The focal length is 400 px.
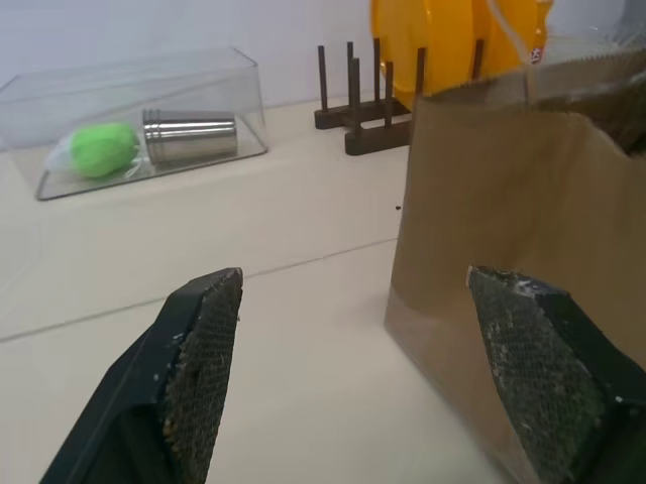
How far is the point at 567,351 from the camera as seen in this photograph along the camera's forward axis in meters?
0.065

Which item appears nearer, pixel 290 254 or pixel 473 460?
pixel 473 460

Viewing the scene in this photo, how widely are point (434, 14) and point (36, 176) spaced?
41.1 centimetres

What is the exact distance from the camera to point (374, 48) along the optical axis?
0.510 meters

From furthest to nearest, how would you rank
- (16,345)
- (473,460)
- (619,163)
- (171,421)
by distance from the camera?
(16,345) > (473,460) > (619,163) > (171,421)

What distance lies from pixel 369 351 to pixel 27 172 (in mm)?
361

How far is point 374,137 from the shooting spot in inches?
16.34

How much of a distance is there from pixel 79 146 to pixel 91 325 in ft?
0.694

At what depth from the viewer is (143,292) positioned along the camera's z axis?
0.260 m

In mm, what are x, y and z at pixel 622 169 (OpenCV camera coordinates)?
(76, -19, 99)

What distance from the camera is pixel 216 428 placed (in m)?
0.079

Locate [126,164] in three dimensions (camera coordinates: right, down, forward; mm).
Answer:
(-193, -78, 391)

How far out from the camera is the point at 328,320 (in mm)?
231

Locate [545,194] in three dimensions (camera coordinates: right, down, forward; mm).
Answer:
(67, -15, 119)

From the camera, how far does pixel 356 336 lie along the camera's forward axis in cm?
21.9

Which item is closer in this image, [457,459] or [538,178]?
[538,178]

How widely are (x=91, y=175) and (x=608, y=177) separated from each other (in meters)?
0.414

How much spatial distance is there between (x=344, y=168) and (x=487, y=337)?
32.1 centimetres

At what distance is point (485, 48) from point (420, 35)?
2.64 inches

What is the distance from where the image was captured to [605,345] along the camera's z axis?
0.064m

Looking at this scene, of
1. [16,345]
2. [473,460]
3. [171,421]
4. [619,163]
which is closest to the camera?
[171,421]

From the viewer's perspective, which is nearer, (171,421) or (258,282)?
(171,421)

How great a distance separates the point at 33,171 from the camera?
0.367 m
